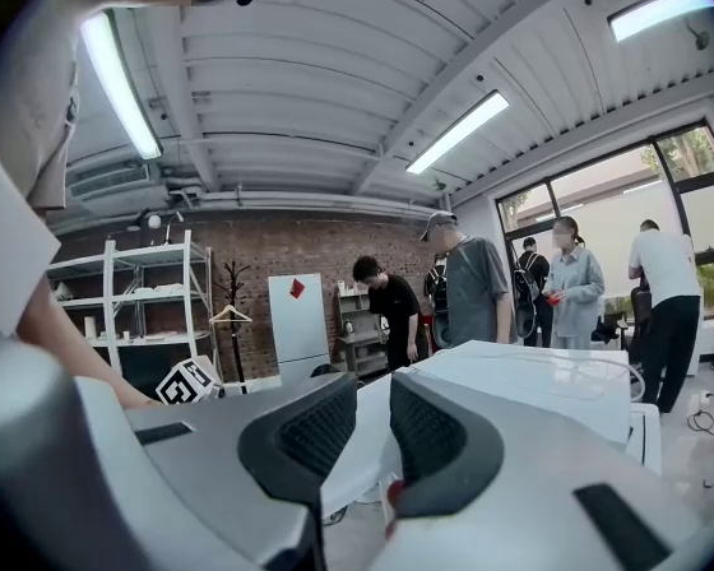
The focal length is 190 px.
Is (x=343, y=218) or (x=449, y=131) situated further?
(x=343, y=218)

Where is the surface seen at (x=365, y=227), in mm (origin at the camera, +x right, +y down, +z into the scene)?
(128, -953, 3079)

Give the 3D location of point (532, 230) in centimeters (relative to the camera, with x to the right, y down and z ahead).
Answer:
(276.7, -87.3, 228.6)

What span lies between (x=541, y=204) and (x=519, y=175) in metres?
0.577

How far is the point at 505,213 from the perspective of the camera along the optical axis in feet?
8.775

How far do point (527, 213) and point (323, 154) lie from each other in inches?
126.56

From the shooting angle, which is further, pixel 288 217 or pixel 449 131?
pixel 288 217

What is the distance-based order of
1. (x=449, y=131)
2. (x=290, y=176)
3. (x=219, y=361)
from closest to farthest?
(x=449, y=131), (x=219, y=361), (x=290, y=176)

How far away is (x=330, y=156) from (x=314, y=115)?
0.651 meters

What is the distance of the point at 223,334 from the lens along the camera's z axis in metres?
2.175

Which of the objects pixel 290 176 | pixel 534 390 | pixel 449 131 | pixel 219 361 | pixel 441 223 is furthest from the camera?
pixel 290 176

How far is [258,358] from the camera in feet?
7.589

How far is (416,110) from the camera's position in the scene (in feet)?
4.341

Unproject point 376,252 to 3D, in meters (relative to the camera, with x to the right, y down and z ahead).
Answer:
(0.320, -0.533, 3.109)

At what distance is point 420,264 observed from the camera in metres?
3.403

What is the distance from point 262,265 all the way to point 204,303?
86.2 cm

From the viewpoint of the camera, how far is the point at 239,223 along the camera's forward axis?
2.395m

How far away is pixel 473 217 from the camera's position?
3.059m

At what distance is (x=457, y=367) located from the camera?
418mm

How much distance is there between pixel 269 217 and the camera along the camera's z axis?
2553 mm

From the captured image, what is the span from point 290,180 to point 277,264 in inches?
48.25

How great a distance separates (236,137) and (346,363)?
3095mm

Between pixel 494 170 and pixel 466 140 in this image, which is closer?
pixel 466 140
